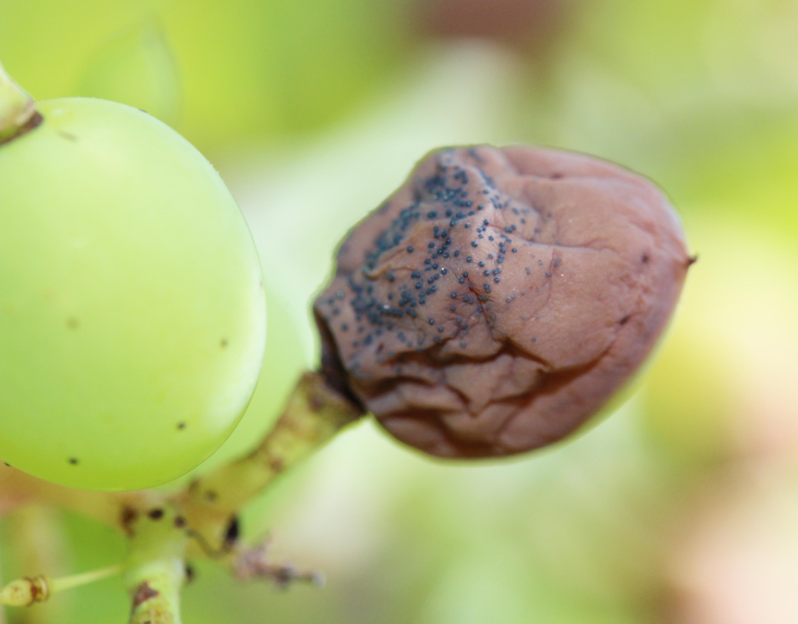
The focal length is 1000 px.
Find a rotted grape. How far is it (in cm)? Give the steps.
Position in the image: (500, 296)
Edge pixels: (328, 376), (676, 216)
Span in pixels = √((676 − 328)² + (376 − 216)²) = 383 px
Real span ≈ 1.3 cm
Distance from the camera = focal length × real span ÷ span in pixels = 1000 × 1.3 ÷ 383 = 3.4 cm
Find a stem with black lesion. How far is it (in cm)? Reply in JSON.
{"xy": [268, 457], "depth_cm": 3.6}
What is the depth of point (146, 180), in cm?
2.7
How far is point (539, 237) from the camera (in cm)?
3.4
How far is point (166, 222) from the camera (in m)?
0.027
